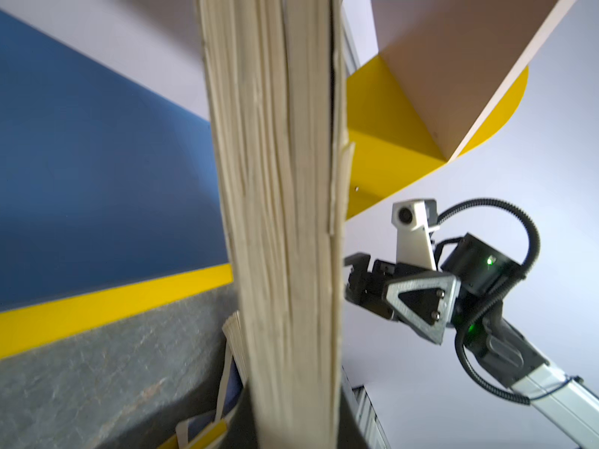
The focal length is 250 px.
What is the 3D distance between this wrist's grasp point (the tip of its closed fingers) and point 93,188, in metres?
0.177

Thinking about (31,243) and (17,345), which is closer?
(31,243)

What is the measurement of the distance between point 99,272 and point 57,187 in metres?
0.057

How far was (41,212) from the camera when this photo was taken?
0.451 feet

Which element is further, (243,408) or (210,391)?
(210,391)

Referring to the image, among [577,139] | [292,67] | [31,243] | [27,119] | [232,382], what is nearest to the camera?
[292,67]

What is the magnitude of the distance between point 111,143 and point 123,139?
0.048 feet

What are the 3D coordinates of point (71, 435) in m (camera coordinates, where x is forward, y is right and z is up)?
(0.208, -0.196, -0.169)

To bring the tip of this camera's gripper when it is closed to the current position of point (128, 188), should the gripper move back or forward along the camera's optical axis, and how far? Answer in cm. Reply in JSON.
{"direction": "forward", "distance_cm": 10.2}

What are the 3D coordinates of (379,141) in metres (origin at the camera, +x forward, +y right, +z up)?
(0.404, 0.124, 0.123)

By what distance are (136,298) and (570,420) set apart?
0.545 m

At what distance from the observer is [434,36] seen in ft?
0.698

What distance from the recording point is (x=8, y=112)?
14.6 centimetres

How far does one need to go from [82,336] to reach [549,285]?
2.971 ft

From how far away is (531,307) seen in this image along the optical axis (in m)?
0.651

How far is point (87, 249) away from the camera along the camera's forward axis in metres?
0.150

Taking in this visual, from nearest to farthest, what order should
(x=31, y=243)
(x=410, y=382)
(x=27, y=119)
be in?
(x=31, y=243) → (x=27, y=119) → (x=410, y=382)

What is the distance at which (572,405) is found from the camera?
0.325 m

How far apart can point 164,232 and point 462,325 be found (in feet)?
1.203

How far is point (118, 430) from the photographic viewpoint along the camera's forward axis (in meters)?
0.236

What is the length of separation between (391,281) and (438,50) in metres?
0.195

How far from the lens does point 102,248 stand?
159 millimetres

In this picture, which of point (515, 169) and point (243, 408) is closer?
point (243, 408)

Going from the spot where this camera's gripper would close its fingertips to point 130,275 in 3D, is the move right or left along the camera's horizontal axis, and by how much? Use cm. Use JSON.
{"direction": "left", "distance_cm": 11.0}

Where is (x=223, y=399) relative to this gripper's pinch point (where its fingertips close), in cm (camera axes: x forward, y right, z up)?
(21.5, -8.9, -15.2)

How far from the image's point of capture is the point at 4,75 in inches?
6.08

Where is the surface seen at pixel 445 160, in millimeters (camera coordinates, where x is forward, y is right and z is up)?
(375, 209, 86)
